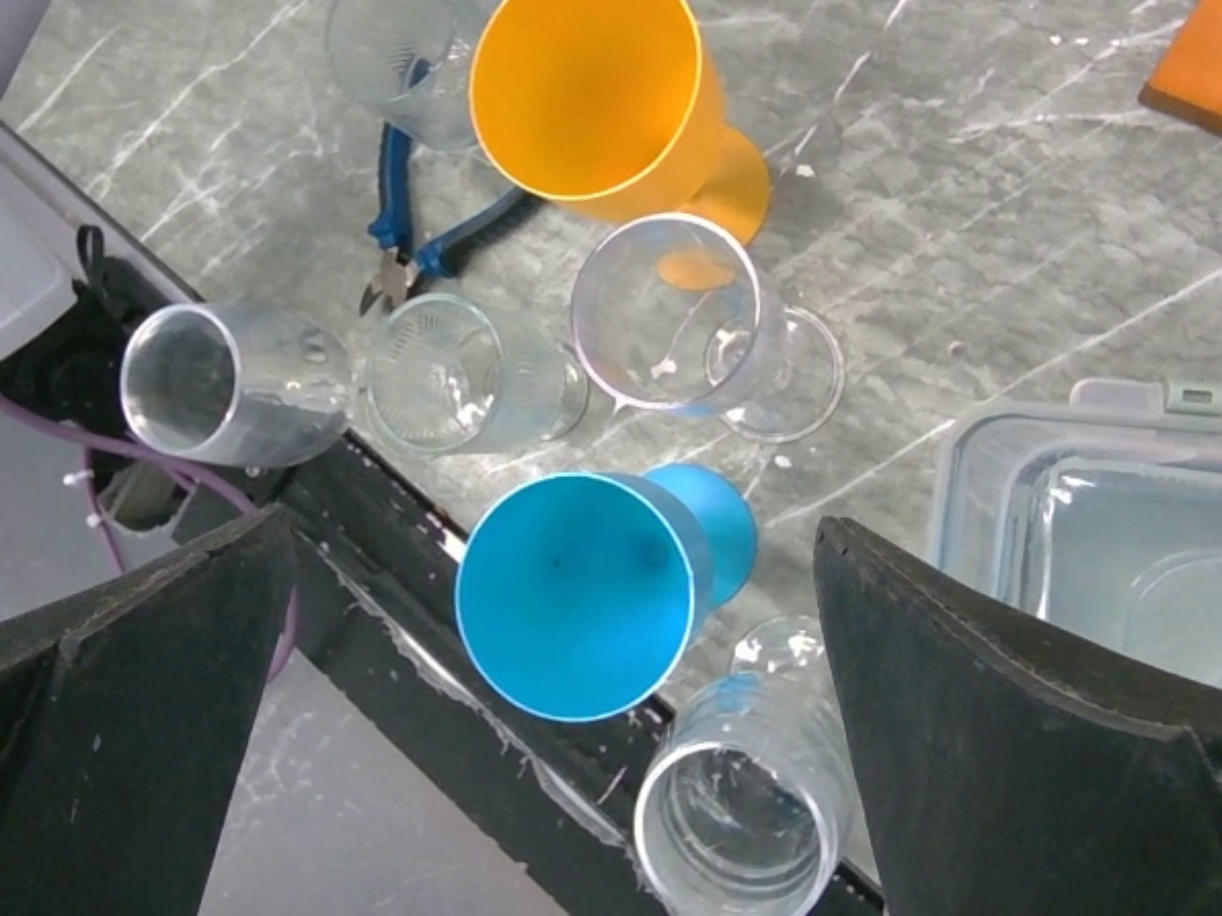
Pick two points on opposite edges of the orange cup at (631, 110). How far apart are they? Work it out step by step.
True size ≈ 7.9 cm
Edge pixels: (504, 173), (713, 71)
Size in the image = √((713 − 504)² + (173 − 71)²) = 233 px
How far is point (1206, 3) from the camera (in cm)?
36.4
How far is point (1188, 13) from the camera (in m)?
0.382
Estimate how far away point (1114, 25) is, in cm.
39.2
